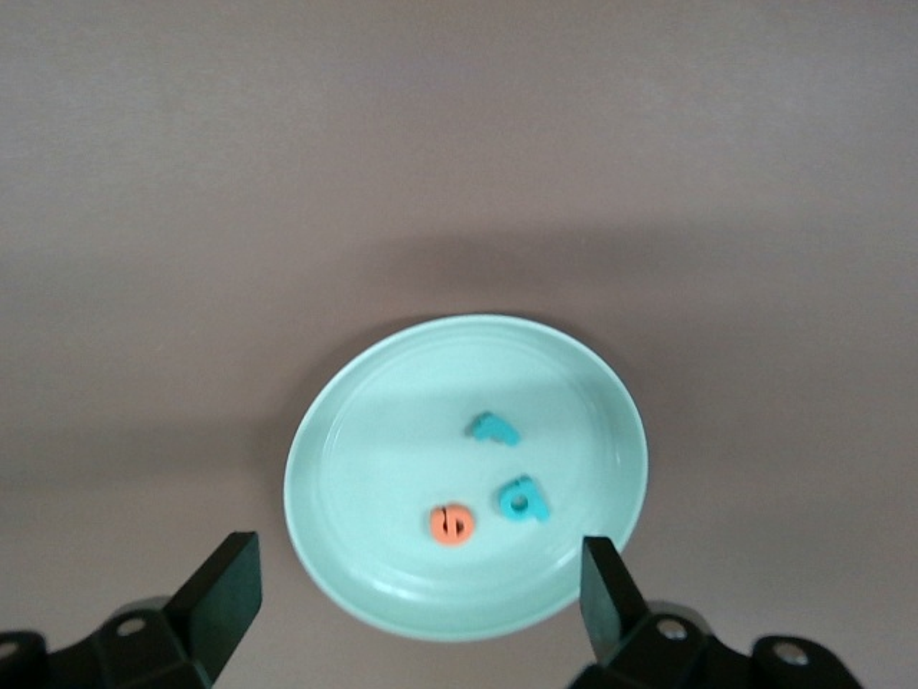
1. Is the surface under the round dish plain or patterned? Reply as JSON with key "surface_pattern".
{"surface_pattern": "plain"}
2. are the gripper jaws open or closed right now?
The gripper jaws are open.
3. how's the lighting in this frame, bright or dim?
fairly dim, with soft shadows
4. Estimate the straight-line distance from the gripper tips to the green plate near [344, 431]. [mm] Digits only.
144
